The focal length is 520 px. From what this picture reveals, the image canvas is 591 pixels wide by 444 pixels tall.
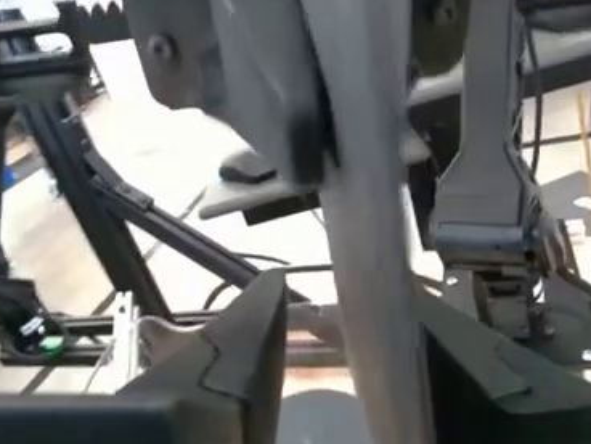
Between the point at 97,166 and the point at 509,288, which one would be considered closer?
the point at 509,288

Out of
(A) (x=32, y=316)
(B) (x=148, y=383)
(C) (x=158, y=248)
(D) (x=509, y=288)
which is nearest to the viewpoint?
(B) (x=148, y=383)

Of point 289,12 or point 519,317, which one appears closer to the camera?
point 289,12

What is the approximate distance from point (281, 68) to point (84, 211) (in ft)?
1.55

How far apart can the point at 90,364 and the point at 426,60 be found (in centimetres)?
65.6

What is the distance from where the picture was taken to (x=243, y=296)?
89 mm

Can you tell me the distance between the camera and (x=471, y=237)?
15.86 inches

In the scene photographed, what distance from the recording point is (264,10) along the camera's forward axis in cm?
6.8

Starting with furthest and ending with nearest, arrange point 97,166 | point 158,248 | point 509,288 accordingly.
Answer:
point 158,248 → point 97,166 → point 509,288

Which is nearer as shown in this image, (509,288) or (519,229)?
(519,229)

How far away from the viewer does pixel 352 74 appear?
0.198ft

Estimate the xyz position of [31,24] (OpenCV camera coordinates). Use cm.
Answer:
(-6.9, -5.1, 13.1)

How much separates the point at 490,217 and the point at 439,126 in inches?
14.18

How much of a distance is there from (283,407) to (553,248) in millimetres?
254

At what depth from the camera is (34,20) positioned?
131mm

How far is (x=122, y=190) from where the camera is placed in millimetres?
485

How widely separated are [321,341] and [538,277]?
0.20 metres

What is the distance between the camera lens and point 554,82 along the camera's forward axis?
70.0 centimetres

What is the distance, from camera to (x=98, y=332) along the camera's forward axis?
69.1 cm

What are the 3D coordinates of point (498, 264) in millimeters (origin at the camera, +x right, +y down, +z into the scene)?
(162, 34, 422)

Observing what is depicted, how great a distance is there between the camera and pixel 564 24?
13.4 centimetres

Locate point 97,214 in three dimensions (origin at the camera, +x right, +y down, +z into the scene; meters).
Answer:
(-0.189, -0.007, 0.494)
